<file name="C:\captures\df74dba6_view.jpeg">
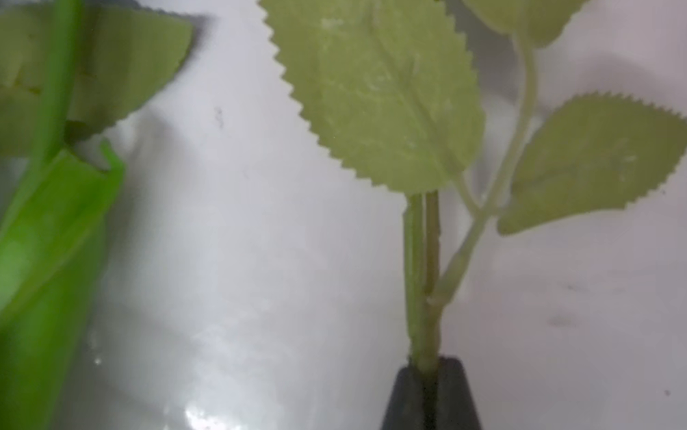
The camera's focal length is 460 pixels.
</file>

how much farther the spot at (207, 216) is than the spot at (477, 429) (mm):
27
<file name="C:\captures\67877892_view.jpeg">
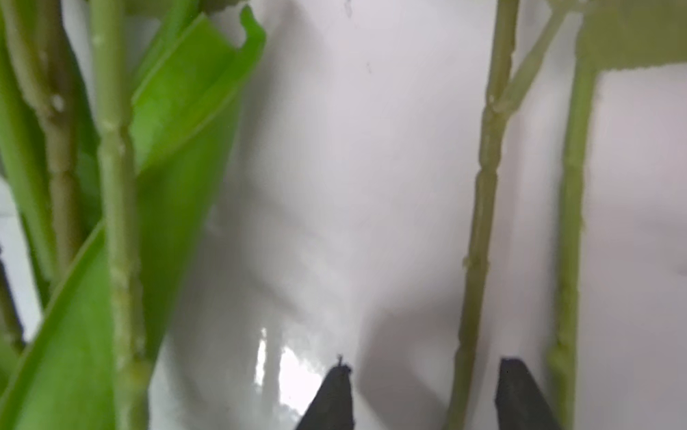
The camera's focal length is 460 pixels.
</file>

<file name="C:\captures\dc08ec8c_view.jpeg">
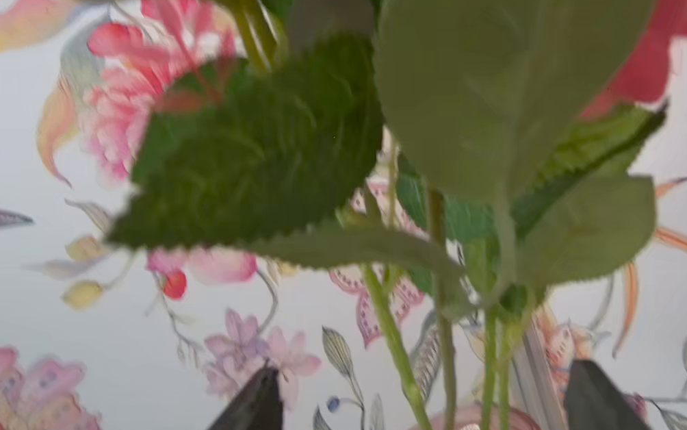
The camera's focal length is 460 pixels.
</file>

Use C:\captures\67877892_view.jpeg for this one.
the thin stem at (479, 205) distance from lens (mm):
96
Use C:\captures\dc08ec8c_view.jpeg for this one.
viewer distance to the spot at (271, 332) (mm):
444
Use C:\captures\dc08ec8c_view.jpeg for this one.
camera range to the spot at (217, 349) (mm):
431
